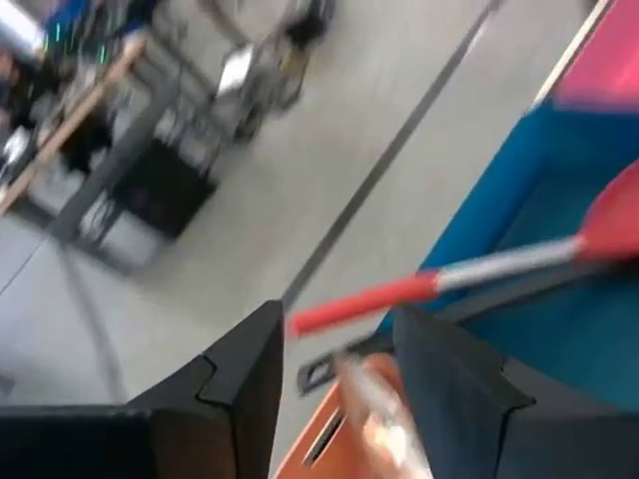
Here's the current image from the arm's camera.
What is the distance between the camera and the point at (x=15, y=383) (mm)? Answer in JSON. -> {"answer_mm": 2848}
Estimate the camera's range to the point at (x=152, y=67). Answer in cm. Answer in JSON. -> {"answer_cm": 260.4}
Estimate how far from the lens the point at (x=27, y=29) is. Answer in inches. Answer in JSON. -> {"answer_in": 130.4}
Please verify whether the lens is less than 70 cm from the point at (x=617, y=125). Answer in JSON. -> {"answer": true}
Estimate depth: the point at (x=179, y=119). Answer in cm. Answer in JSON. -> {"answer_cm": 287.7}
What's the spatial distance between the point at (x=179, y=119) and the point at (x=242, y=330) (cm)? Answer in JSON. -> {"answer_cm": 306.0}
